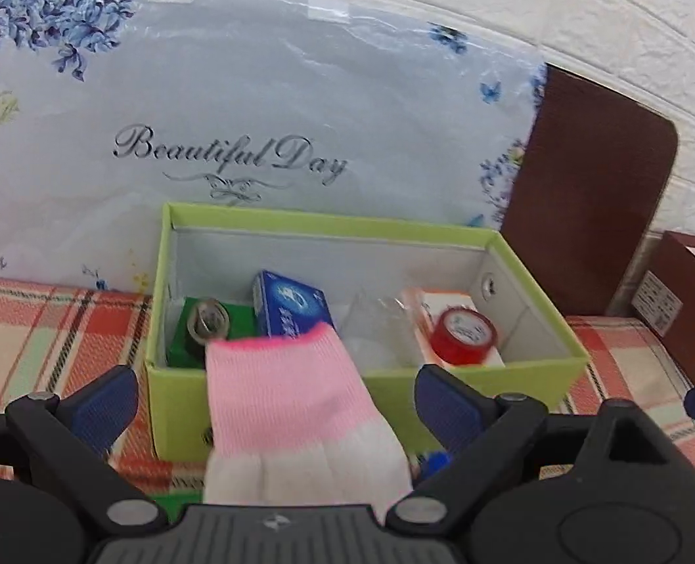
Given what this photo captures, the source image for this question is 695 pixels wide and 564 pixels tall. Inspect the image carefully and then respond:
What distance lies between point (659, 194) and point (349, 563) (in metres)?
0.544

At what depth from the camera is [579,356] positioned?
306 millimetres

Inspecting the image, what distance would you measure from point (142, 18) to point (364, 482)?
12.01 inches

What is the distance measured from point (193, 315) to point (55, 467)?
10.12 inches

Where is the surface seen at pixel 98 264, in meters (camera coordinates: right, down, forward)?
(-0.206, -0.013, 0.369)

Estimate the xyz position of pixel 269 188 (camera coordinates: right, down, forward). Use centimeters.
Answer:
(-5.9, -7.0, 36.0)

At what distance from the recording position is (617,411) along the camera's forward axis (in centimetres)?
9.0

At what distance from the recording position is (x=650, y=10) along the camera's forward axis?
0.352 m

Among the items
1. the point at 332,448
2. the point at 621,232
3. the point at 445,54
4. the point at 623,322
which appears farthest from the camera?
the point at 623,322

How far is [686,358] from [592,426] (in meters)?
0.509

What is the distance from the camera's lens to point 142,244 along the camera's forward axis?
366mm

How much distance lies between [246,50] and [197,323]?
0.617 feet

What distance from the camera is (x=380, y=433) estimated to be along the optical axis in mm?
224

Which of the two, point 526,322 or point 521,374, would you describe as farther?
point 526,322

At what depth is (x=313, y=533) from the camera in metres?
0.058

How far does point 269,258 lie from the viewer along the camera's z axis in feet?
1.232

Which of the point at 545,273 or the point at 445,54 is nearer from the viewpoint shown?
the point at 445,54

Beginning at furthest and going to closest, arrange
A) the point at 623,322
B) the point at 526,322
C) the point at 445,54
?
1. the point at 623,322
2. the point at 526,322
3. the point at 445,54

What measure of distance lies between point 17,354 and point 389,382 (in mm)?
260

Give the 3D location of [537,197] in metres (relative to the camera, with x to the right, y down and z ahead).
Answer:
(0.175, -0.074, 0.418)

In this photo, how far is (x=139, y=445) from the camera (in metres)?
0.268

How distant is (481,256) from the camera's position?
0.425 m

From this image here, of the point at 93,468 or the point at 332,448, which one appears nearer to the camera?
the point at 93,468
